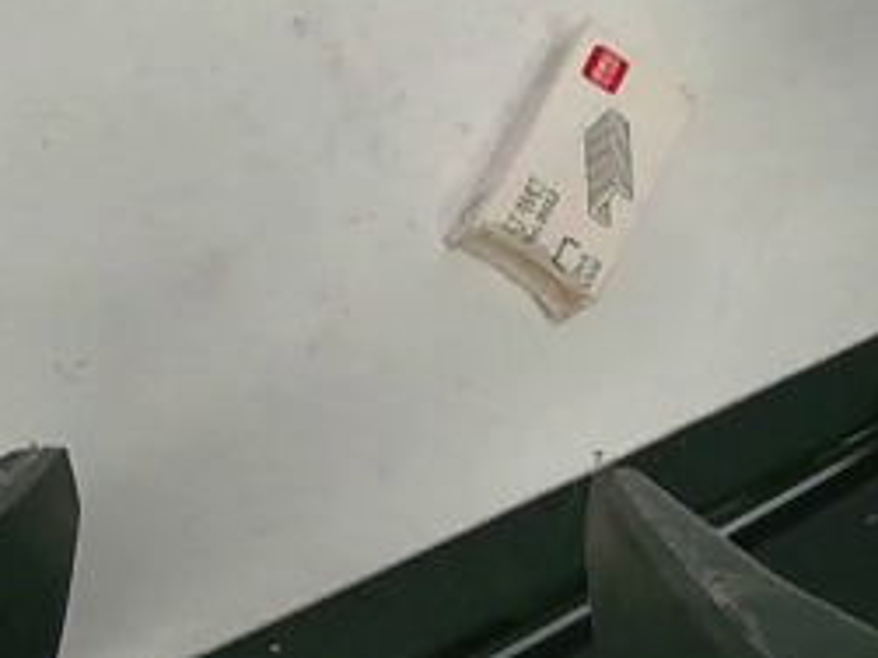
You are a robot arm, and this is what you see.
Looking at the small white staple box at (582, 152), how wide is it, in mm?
It measures about 31mm.
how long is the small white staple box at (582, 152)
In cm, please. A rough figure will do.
Around 5cm long.
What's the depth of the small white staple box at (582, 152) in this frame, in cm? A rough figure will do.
Around 28cm.
